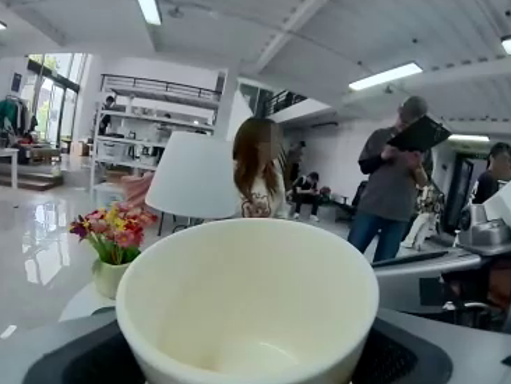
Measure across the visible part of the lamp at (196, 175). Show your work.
True size ≈ 16.9 cm
Edges: (188, 217), (205, 135)
Size in the image = √((205 − 188)² + (217 − 135)²) = 84 px
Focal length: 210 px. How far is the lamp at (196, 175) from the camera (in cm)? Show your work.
Distance = focal length × true size / size in the image = 210 × 16.9 / 84 = 42.2 cm
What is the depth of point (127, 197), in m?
2.170
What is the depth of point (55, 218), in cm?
200.7
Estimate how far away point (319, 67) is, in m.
3.156
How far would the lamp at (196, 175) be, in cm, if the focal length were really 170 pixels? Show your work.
Distance = focal length × true size / size in the image = 170 × 16.9 / 84 = 34.2 cm
